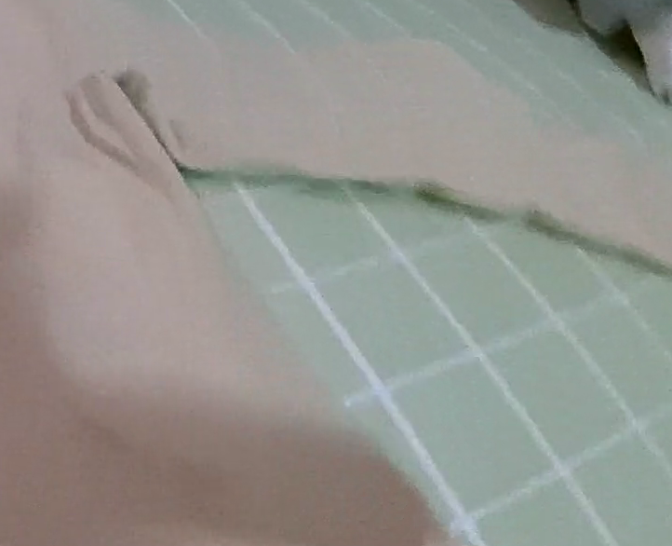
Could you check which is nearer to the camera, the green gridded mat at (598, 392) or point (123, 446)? Point (123, 446)
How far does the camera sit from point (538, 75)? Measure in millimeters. Approx. 380 mm
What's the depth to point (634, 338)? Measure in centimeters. Approx. 24.2 cm
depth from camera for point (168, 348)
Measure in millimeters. Approx. 196 mm
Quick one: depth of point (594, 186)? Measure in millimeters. Approx. 297 mm
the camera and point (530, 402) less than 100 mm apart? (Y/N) N
